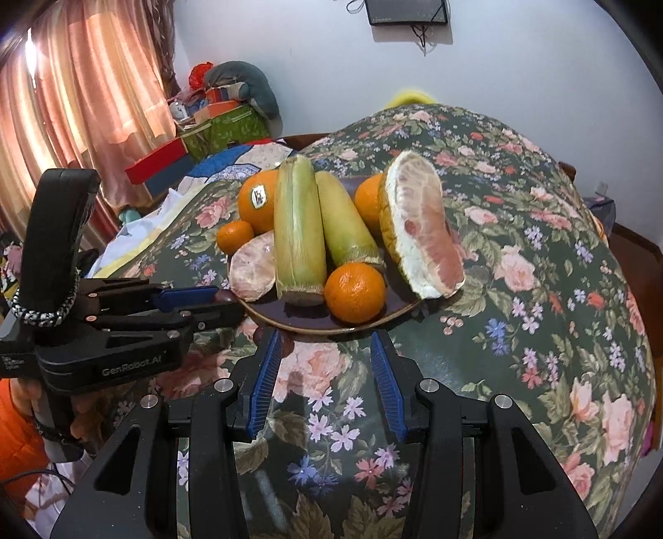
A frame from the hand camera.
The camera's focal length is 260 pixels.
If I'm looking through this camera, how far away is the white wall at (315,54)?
Somewhere near 107.7 cm.
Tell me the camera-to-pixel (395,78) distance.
Roughly 103.6 cm from the viewpoint.
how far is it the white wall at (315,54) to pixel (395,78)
Around 49.3 cm.
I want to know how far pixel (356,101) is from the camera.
123.2 cm.
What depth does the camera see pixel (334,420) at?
The camera is 12.3 cm from pixel (334,420).
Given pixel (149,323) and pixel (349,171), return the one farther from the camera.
The more distant is pixel (349,171).
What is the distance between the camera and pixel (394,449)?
Pixel (394,449) sits about 10.6 cm away.
